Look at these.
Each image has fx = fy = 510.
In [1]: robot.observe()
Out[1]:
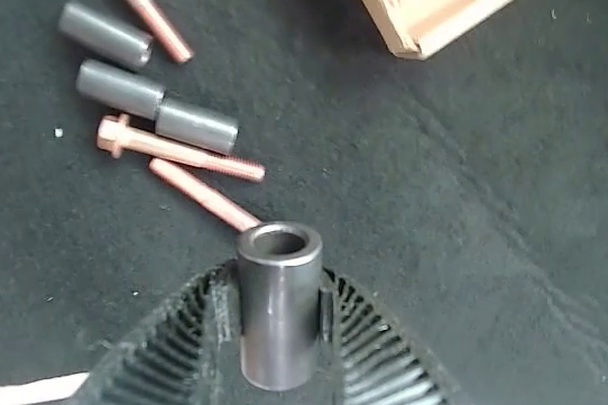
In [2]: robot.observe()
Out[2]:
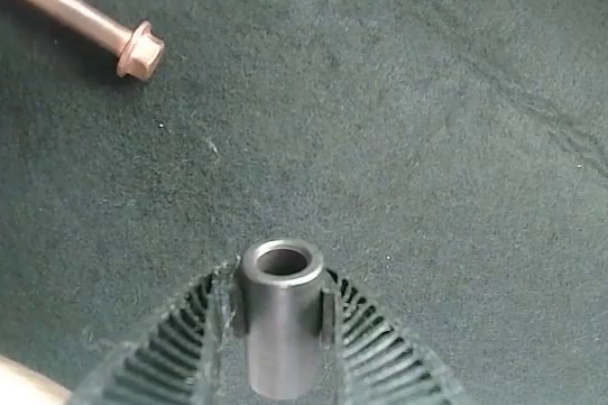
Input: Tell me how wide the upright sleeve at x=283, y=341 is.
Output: 1.8 cm
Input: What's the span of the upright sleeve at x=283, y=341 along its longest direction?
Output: 4.1 cm
